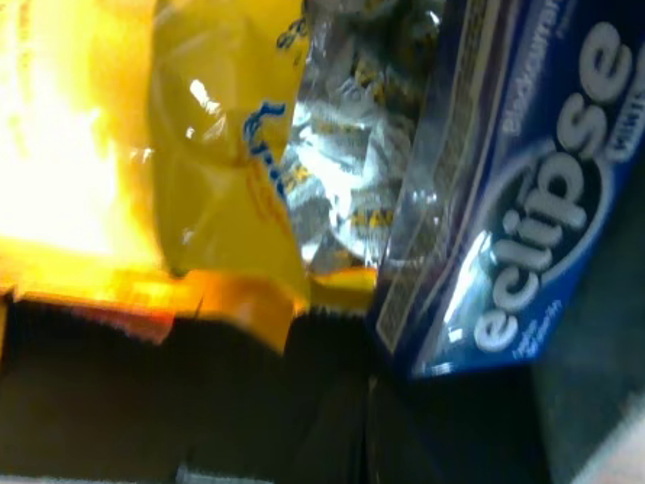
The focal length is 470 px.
### What distance is the point at [329, 465] from the camera at in centimetres?
The point at [329, 465] is at a depth of 5.9 centimeters.

### Pick the farther one: the point at [390, 416] or the point at [641, 457].
Looking at the point at [390, 416] and the point at [641, 457], the one further back is the point at [641, 457].

### I need to know: is the point at [387, 460] over 3 centimeters from the camera? Return a boolean.
true

### Checking: how far is the point at [329, 465] from the point at [641, 457] in centimetres?
Taking depth into account, the point at [329, 465] and the point at [641, 457] are 23.9 centimeters apart.

